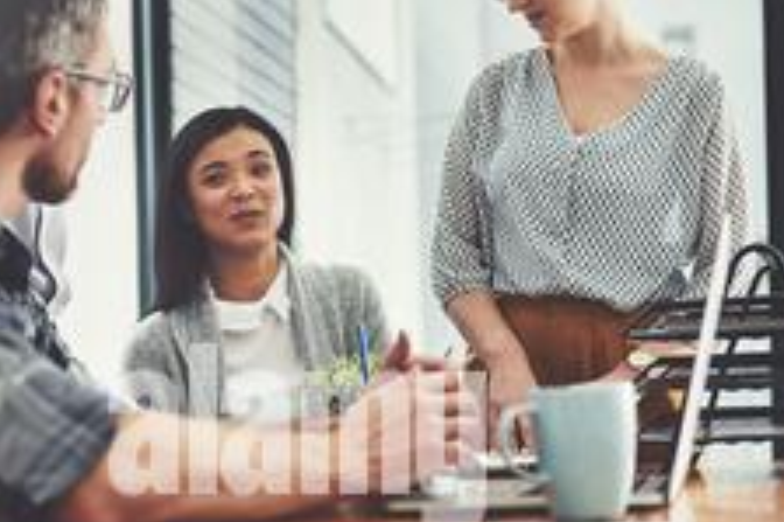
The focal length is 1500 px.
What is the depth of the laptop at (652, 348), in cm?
115.8
